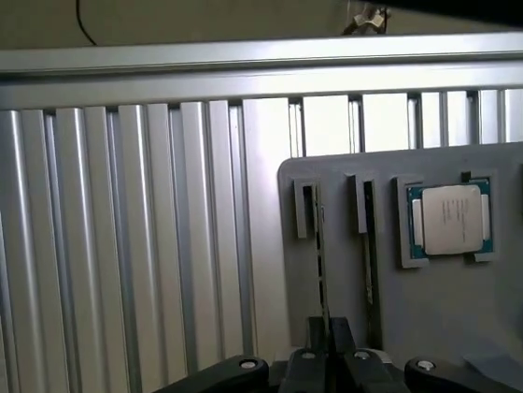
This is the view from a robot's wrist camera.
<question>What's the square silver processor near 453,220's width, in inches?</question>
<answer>Best guess: 1.6 in.</answer>
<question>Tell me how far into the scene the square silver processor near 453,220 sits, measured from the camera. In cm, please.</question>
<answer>That's 22.6 cm.</answer>
